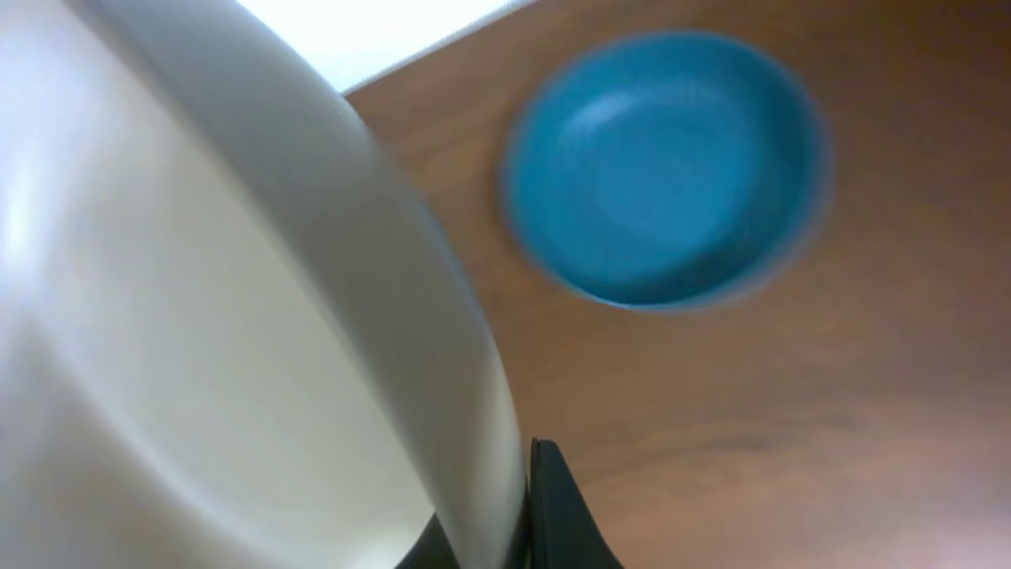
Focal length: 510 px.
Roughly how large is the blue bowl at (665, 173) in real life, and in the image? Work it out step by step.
Real size ≈ 21.8 cm
Edge pixels: (504, 170), (826, 170)
Size in pixels = 826 − 504 = 322 px
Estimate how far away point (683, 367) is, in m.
0.352
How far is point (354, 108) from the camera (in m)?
0.503
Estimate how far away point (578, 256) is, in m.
0.390
